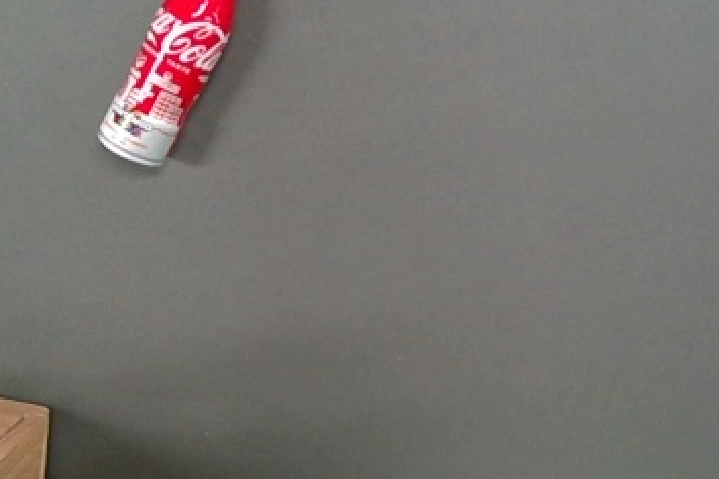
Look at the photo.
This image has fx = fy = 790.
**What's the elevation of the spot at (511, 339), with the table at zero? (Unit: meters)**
~0.000m.

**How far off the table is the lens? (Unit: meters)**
~0.620m.

